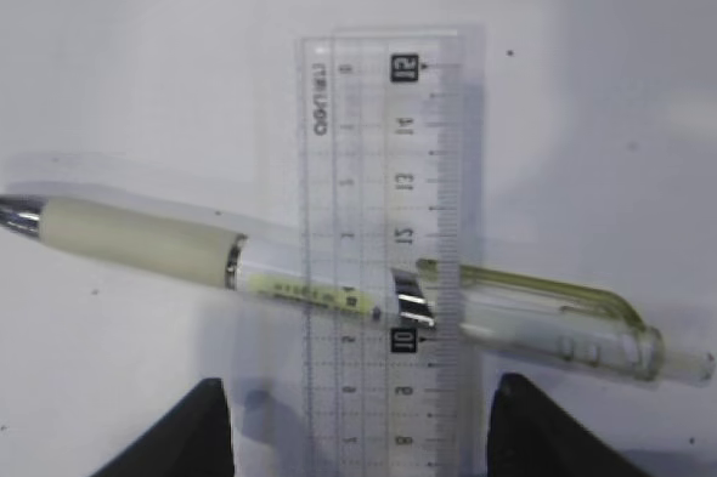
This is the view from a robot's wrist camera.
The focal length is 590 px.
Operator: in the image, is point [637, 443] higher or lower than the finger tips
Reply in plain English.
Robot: Point [637, 443] is lower in the image.
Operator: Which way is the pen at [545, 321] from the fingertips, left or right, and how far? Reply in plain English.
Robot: Approximately 3.7 centimetres right.
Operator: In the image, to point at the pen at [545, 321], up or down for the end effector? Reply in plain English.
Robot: Head up to aim at the pen at [545, 321].
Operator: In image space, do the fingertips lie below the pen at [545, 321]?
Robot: Yes.
